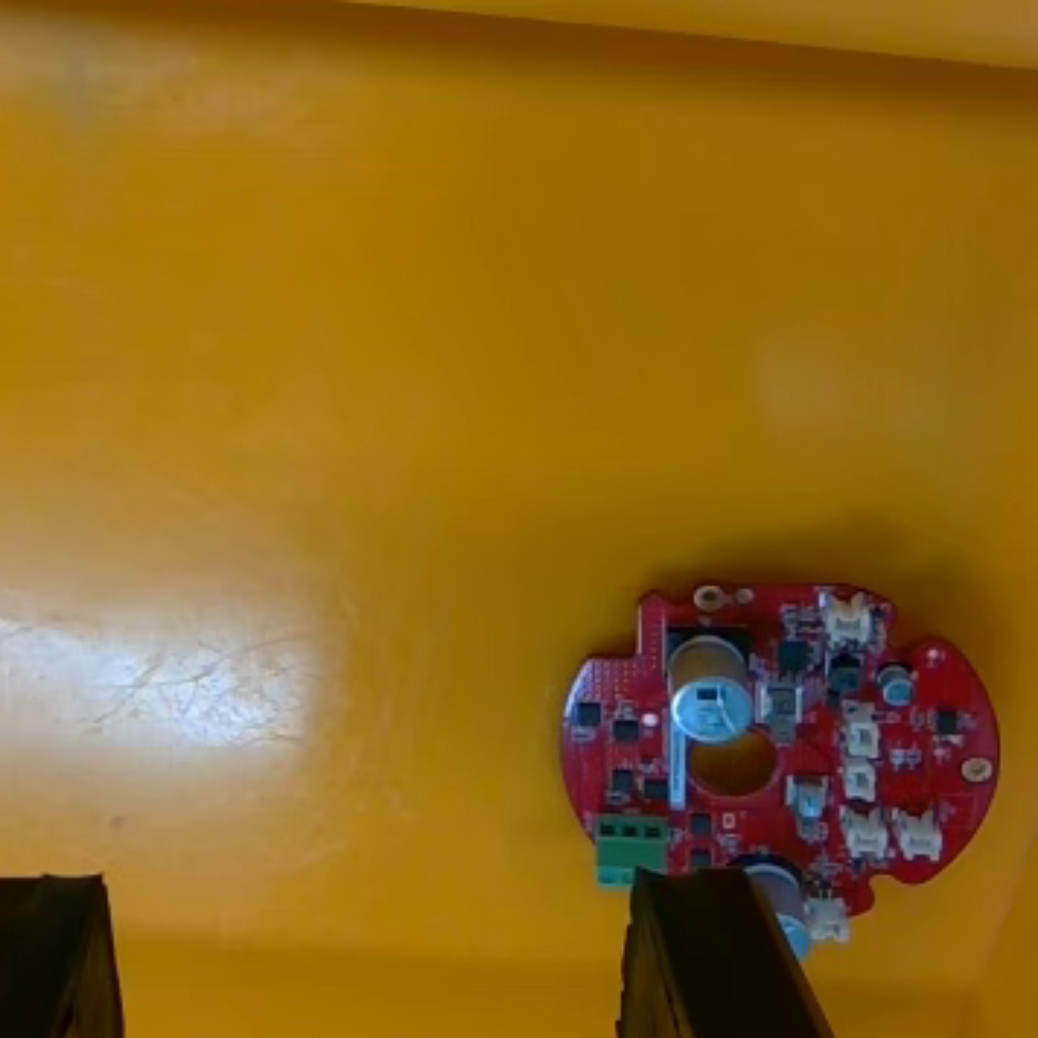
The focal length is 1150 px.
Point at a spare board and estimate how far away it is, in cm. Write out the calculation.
Position in the image: (771, 747)
Endpoints: (570, 696), (989, 801)
Apparent size = √((989 - 570)² + (801 - 696)²) = 432 px
Actual size ≈ 9.5 cm
Distance from the camera = focal length · actual size / apparent size = 1150 · 9.5 / 432 = 25.3 cm
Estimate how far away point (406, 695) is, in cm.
25.4
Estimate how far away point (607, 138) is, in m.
0.209
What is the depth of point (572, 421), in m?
0.230
